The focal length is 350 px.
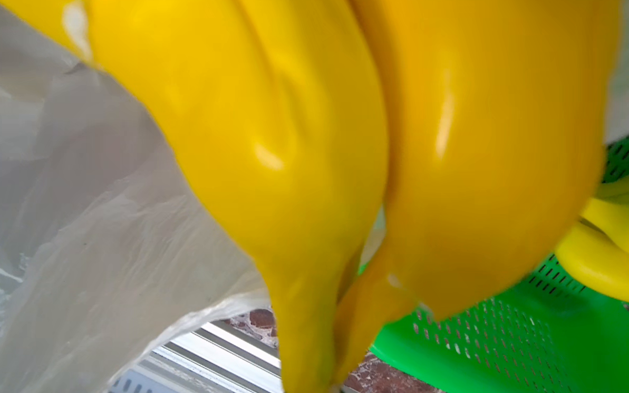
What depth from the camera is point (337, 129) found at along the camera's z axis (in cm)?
4.7

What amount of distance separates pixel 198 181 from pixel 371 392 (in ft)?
1.13

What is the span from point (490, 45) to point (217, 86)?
1.38 inches

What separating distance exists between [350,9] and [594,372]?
12.27 inches

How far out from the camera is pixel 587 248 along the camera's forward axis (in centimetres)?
20.5

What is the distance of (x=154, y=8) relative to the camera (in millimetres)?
45

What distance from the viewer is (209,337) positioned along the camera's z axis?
1.067 ft

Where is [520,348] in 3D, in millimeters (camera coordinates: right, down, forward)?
(143, 99, 246)

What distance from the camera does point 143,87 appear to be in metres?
0.05

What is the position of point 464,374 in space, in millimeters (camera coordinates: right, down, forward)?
(87, 96, 205)

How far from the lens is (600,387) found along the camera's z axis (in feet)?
0.79

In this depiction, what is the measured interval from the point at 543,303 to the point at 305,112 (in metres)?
0.32

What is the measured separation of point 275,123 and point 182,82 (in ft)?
0.04

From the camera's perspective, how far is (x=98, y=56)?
0.05 m

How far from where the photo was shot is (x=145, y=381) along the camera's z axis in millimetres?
344

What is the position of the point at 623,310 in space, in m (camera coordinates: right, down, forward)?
(0.231, 0.079, 0.266)

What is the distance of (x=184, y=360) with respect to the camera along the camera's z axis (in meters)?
0.33

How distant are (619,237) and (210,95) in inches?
9.04
